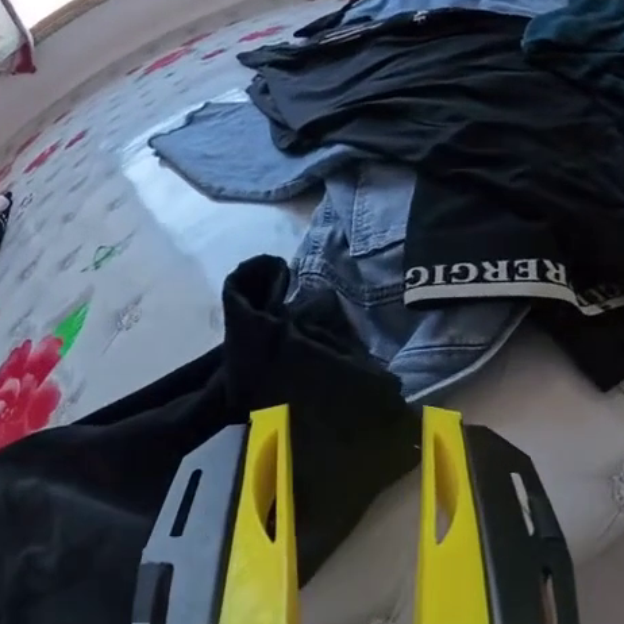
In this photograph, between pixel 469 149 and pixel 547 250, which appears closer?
pixel 547 250

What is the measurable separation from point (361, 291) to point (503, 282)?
11.2cm

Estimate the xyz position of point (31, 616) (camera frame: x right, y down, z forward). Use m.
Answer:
(-0.237, 0.220, 0.185)

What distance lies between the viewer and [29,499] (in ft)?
0.83

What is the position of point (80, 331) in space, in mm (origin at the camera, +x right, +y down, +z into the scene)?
(-278, 9, 413)

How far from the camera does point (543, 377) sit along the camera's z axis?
0.24 meters

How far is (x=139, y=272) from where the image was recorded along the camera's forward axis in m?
0.44

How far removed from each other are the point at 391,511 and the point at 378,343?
0.12m

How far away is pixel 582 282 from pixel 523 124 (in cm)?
14.7

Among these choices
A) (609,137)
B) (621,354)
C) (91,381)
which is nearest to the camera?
(621,354)

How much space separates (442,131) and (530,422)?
0.773ft

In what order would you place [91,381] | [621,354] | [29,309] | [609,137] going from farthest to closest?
[29,309], [91,381], [609,137], [621,354]

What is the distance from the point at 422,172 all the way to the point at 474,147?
0.05m

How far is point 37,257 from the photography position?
1.947ft

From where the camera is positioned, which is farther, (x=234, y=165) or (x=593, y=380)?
(x=234, y=165)

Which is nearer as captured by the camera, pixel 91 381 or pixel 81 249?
pixel 91 381

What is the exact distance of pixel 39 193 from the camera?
82.4 cm

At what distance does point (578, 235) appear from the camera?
0.22m

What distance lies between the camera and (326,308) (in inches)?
11.54

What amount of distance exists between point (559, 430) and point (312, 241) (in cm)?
24.3

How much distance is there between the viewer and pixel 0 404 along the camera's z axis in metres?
0.40

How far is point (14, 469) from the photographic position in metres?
0.28

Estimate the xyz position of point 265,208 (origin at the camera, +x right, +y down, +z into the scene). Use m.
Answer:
(-0.054, -0.121, 0.440)
